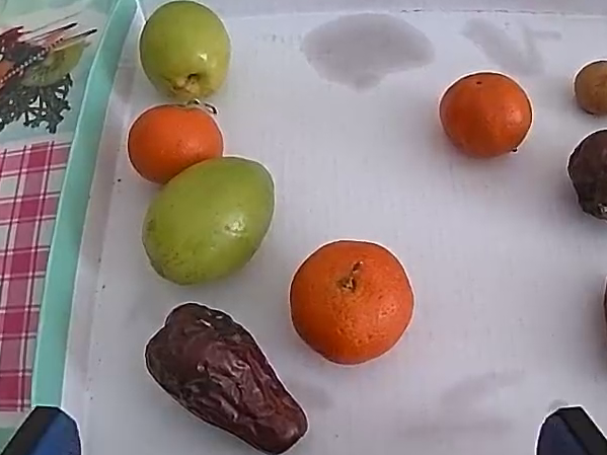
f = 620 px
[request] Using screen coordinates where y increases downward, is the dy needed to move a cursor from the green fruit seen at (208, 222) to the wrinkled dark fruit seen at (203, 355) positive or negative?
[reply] positive
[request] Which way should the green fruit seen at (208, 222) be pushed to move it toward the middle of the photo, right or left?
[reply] right
